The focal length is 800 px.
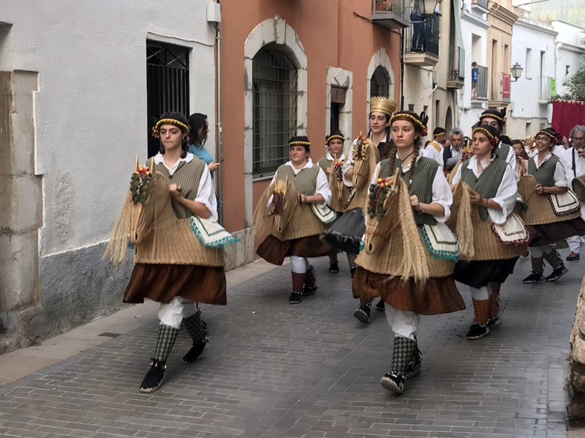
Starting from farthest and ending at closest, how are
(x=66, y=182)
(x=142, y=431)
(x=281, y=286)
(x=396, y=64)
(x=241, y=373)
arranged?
(x=396, y=64) > (x=281, y=286) > (x=66, y=182) > (x=241, y=373) > (x=142, y=431)

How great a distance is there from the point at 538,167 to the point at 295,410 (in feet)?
18.4

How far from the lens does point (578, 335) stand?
4855 millimetres

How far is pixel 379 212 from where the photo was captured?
5.07 meters

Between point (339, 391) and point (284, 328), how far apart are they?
6.00 feet

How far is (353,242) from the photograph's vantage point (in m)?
6.30

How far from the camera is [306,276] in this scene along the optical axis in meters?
8.77

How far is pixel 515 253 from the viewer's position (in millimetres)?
6949

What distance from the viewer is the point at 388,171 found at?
18.3 feet

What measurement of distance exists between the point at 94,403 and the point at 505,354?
10.7ft

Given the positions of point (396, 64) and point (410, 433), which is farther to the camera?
point (396, 64)

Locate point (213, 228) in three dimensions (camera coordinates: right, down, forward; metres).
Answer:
(-0.57, 0.07, 5.70)

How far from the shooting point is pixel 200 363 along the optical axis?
613 cm

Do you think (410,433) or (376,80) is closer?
(410,433)

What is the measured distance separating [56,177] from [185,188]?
1.82 metres

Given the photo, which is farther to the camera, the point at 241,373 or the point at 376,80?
the point at 376,80

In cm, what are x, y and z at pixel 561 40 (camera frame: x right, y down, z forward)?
(1326, -879, 3931)

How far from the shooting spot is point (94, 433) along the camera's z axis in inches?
185

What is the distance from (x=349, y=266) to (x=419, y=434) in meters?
5.78

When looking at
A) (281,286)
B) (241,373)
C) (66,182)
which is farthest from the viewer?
(281,286)

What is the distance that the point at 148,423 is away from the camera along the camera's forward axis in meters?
4.86

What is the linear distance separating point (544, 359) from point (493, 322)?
3.47 ft

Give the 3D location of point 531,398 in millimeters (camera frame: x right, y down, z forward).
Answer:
(1591, 1191, 5309)
